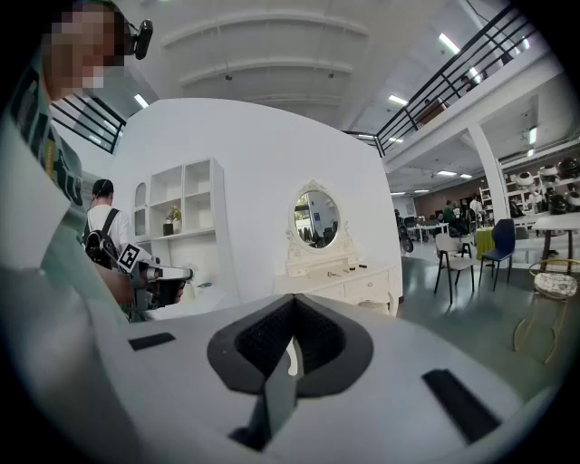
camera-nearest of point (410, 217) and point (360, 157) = point (360, 157)
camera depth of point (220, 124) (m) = 1.27
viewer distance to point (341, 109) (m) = 3.84
